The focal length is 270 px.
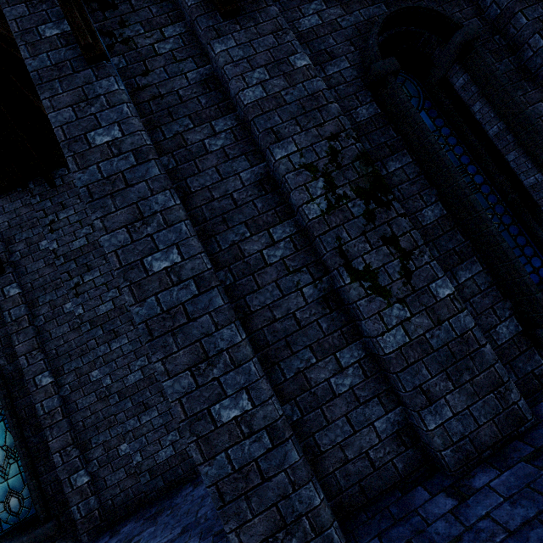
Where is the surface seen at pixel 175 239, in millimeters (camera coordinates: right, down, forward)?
(-936, -309, 2639)

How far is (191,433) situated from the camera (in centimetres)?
232

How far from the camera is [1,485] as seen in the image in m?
5.30

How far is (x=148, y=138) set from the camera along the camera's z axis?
9.44 ft

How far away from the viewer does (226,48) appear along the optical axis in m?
3.11

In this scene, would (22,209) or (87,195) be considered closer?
(87,195)

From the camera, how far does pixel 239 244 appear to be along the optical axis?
2967 millimetres

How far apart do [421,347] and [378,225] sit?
4.12 feet

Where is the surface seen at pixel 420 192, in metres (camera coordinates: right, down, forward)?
(1.76, -0.94, 3.22)

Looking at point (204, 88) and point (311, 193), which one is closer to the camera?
point (311, 193)

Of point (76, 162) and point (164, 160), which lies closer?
point (76, 162)

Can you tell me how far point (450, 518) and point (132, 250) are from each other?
3.44 meters

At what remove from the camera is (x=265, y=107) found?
2.99m

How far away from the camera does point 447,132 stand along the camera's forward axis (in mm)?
3934

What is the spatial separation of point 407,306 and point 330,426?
4.57 ft

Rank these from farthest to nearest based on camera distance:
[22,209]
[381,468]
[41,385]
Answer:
[22,209] > [41,385] > [381,468]

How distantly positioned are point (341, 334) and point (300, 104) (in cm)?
256

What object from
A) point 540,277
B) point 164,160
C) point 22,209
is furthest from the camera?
point 22,209

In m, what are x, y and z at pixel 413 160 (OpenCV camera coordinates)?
(1.73, -1.34, 3.30)

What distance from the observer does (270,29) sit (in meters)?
3.20

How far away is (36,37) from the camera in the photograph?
2.99 metres

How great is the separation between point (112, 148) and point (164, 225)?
1.00 m

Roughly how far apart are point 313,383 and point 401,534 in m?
1.27
